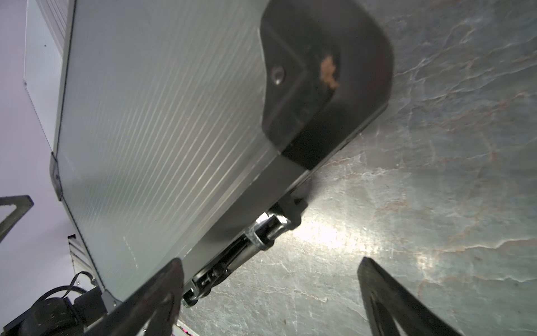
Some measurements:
What forward advance puts the fingertips level with the larger dark grey plastic case located at [162, 122]?
Answer:
4.3 centimetres.
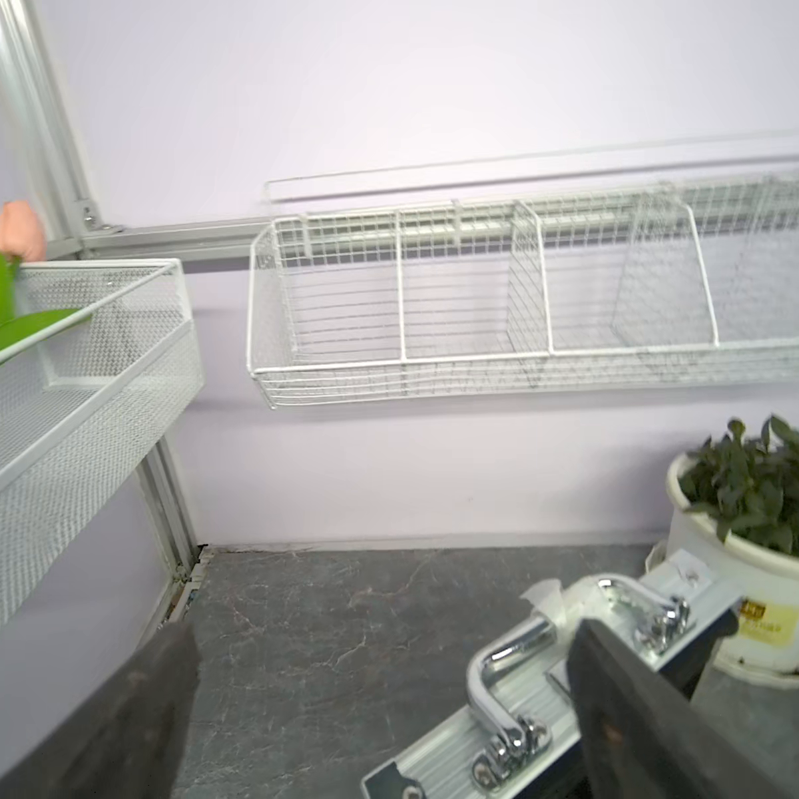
What forward advance puts the fingertips level with the silver case located at [444, 746]?
Answer:
3.4 centimetres.
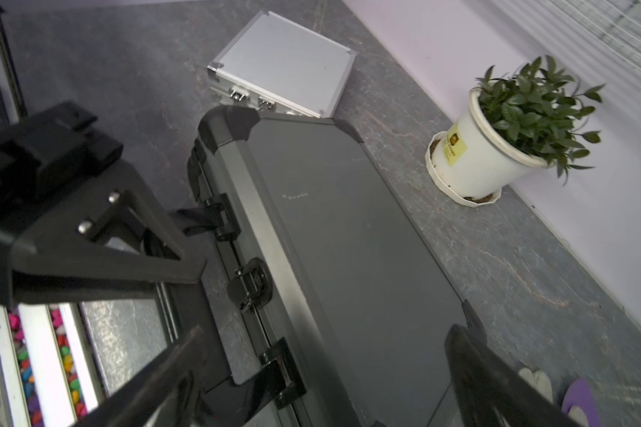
What forward advance puts the fingertips level with the small silver ribbed case located at [286, 76]?
Answer:
40.7 centimetres.
